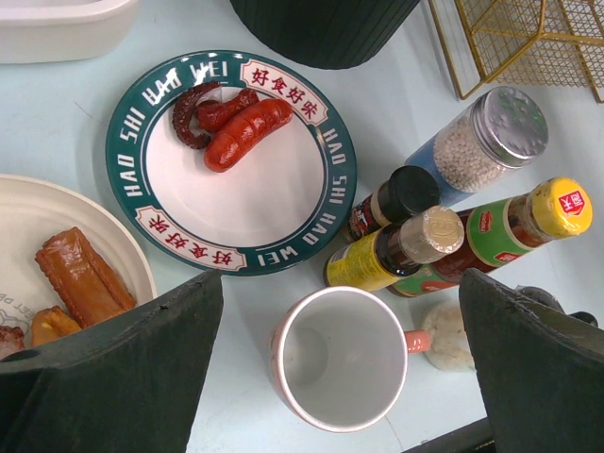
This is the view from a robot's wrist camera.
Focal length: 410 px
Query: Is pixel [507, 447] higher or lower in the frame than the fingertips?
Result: In the frame, pixel [507, 447] appears lower than the fingertips.
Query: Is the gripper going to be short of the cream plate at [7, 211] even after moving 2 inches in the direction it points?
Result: Yes
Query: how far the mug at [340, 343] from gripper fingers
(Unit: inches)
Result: 6.7 inches in a straight line.
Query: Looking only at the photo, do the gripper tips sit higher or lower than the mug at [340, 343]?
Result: In the photo, the gripper tips appear higher than the mug at [340, 343].
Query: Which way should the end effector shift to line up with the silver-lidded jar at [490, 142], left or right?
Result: right
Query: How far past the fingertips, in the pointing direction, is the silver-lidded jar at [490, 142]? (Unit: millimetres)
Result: 135 millimetres along the approach axis.
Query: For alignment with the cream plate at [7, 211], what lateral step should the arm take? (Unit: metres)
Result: Should be 0.226 metres left.
